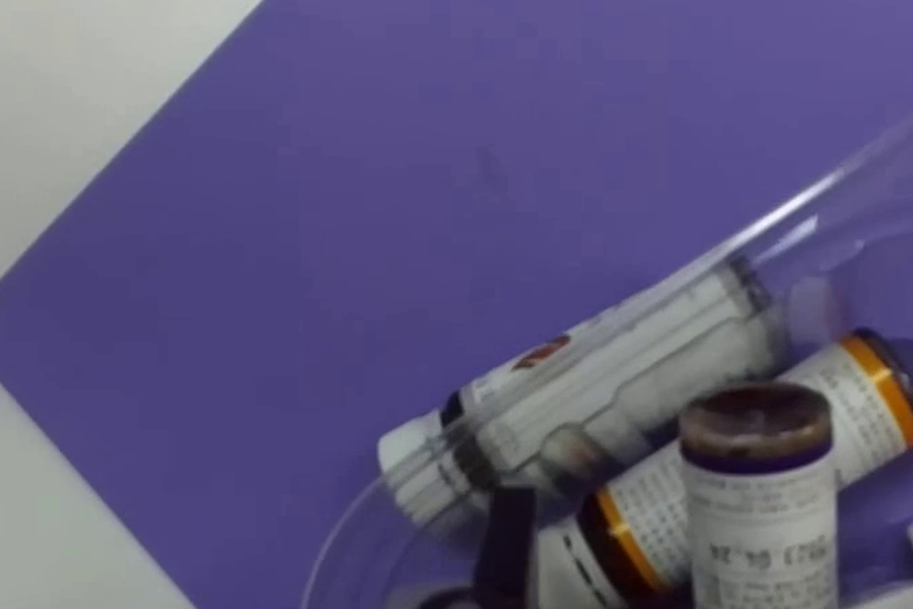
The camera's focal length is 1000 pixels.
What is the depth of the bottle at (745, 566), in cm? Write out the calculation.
Real size ≈ 2.2 cm
Endpoints: (695, 570), (835, 559)
Size in pixels = sqrt((835 - 695)^2 + (570 - 559)^2) = 140 px
Depth = focal length * real size / size in pixels = 1000 * 2.2 / 140 = 15.7 cm
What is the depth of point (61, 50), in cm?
22.8
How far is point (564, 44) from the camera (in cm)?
21.0
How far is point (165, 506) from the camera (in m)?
0.217
